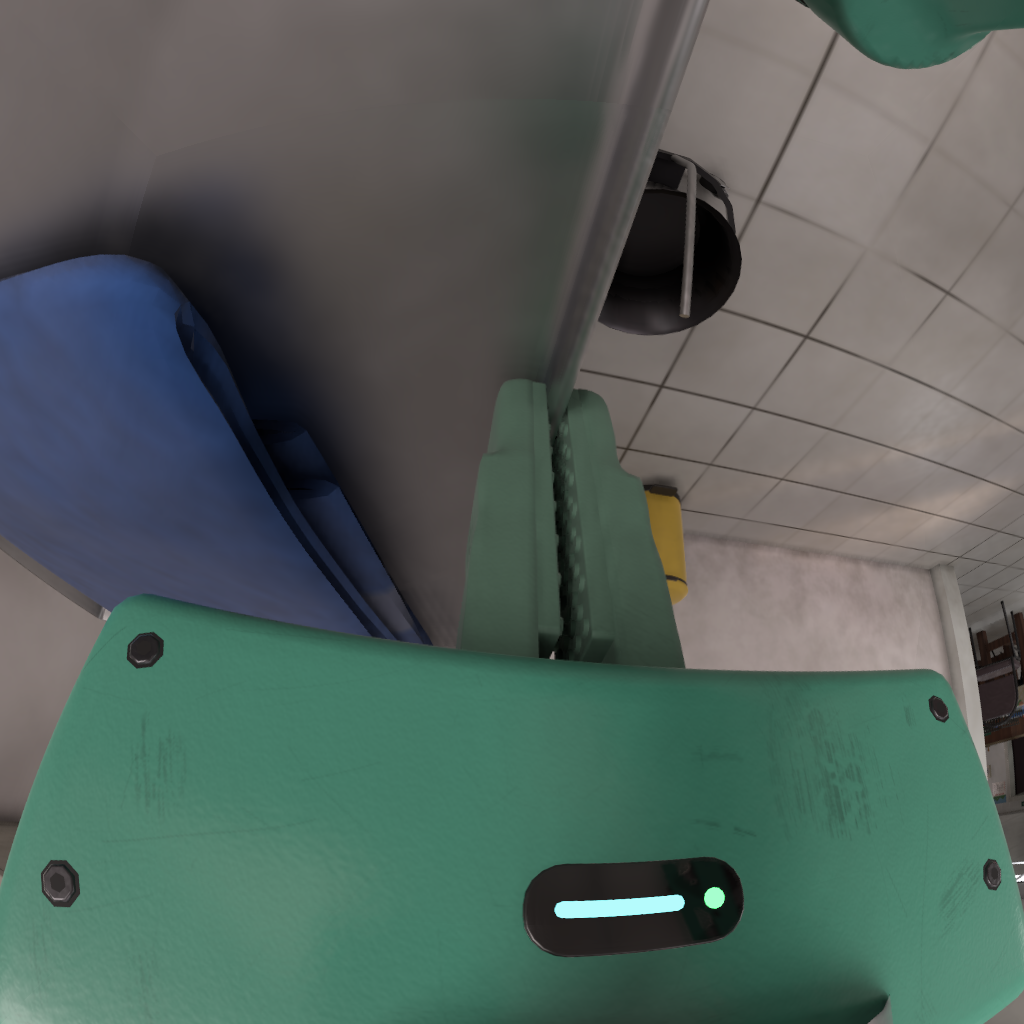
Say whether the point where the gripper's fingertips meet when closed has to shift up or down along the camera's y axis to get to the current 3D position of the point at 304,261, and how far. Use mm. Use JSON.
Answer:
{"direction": "up", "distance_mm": 18}

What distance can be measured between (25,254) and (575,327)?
0.466 ft

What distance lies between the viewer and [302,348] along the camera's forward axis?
11.8 cm

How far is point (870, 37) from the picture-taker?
0.08 m

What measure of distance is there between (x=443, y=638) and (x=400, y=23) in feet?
1.03

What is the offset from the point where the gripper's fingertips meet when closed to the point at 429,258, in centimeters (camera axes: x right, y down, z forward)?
(-2.5, -1.6, -4.7)

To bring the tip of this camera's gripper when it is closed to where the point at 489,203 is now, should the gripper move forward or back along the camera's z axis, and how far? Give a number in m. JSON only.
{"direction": "back", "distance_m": 0.058}

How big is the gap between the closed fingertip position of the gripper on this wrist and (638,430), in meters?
1.46

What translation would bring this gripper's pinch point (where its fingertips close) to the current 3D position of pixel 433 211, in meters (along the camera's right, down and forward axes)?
(-0.023, -0.021, -0.057)

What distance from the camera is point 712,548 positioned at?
2.05 meters

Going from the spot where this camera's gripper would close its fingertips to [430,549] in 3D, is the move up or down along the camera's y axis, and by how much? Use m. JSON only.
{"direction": "down", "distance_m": 0.049}

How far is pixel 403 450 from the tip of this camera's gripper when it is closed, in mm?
45

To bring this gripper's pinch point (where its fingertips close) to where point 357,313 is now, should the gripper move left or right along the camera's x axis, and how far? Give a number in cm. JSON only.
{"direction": "left", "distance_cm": 4.3}

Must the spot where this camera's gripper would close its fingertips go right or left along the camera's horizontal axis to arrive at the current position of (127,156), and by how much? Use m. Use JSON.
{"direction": "left", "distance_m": 0.085}

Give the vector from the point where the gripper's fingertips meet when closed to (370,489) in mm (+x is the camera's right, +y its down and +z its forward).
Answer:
(-57, 27, 32)

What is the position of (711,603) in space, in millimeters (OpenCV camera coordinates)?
(776, 356, 1928)

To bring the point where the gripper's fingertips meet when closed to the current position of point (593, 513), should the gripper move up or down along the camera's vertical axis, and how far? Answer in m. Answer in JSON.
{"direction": "down", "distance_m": 0.034}

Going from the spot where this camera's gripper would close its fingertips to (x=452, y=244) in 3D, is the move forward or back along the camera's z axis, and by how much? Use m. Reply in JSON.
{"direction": "back", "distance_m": 0.050}

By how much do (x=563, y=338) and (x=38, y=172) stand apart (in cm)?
12.9

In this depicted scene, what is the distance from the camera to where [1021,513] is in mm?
1659
